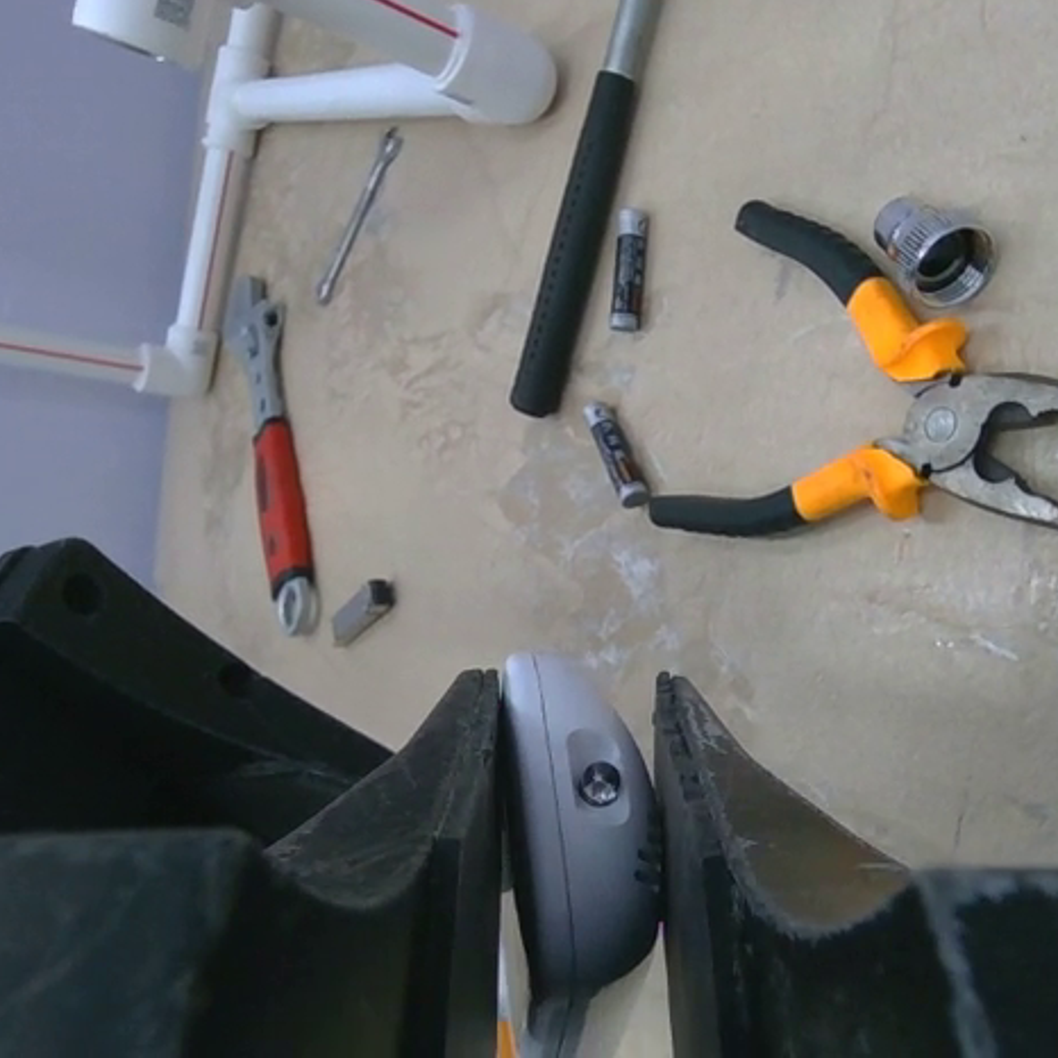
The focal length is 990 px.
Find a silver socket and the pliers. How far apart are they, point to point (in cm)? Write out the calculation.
Silver socket: at (934, 241), depth: about 23.5 cm
Pliers: at (968, 405), depth: about 23.7 cm
Offset across the image: about 4.0 cm
Depth offset = 23.7 - 23.5 = 0.2 cm
Distance = sqrt(offset across the image^2 + depth offset^2) = sqrt(4.0^2 + 0.2^2) = 4.0 cm
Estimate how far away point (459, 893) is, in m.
0.08
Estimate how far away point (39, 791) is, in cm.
17.3
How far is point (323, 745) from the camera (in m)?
0.19
